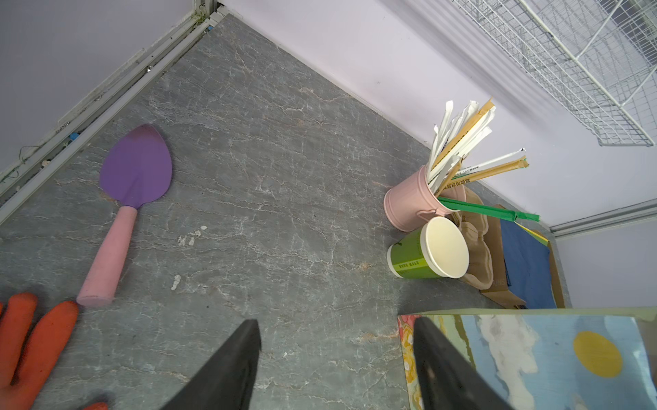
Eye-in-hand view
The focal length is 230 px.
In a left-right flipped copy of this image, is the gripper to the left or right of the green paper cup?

right

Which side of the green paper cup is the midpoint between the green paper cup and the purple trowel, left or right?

left

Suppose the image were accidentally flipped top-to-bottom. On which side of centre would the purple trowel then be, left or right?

left

